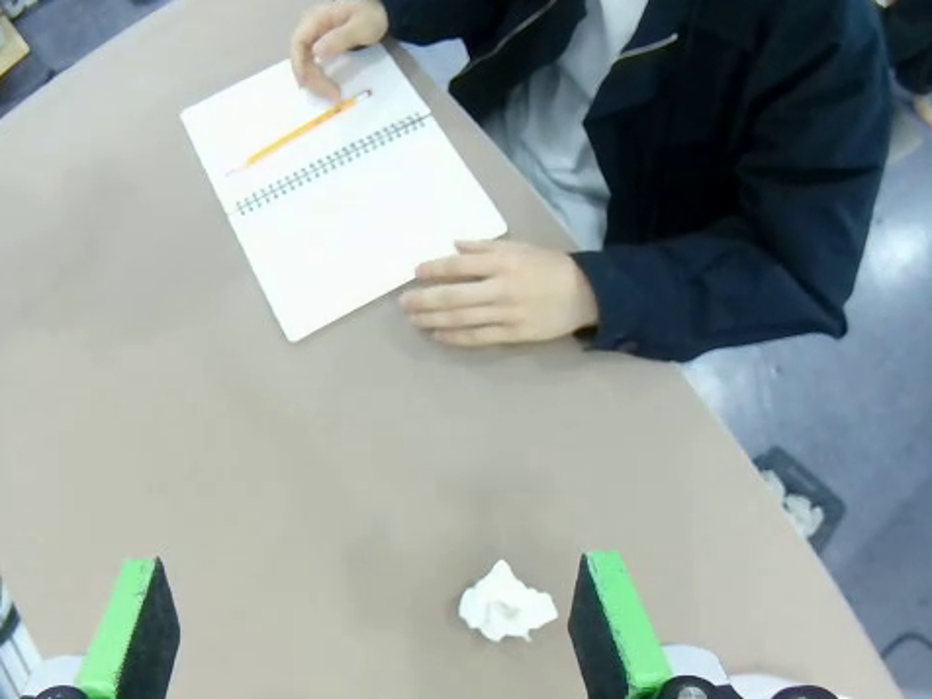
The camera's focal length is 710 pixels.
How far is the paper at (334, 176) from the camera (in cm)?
65.3
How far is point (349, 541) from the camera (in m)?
0.55
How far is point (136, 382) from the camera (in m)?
0.59
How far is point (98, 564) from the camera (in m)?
0.56
